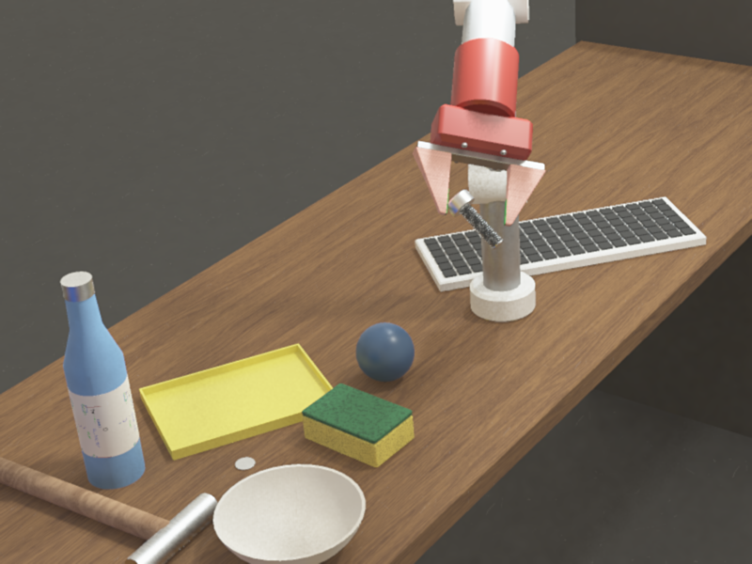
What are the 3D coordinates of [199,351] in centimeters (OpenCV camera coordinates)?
(-21.2, 8.3, 162.7)

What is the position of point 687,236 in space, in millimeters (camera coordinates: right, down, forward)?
(405, -59, 1758)

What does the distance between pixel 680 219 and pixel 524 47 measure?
3.081 metres

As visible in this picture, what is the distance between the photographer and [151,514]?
1.315 meters

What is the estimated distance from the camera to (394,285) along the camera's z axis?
5.687ft

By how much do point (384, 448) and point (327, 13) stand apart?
13.500 feet

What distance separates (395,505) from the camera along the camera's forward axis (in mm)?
1336

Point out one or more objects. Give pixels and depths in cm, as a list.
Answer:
- keyboard [567,242]: 176.4 cm
- sponge [358,424]: 140.1 cm

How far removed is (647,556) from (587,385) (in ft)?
3.143

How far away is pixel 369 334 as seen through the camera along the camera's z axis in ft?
4.945

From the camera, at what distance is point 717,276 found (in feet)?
8.347

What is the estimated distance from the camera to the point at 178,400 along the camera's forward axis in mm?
1528

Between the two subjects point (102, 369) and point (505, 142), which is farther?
point (102, 369)

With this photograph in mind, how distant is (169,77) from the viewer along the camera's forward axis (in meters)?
4.798

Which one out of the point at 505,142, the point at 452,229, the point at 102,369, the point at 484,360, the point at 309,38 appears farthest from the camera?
the point at 309,38

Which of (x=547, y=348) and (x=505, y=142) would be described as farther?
(x=547, y=348)

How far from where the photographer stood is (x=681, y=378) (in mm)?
2700

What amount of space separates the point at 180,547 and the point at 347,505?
16.4 centimetres
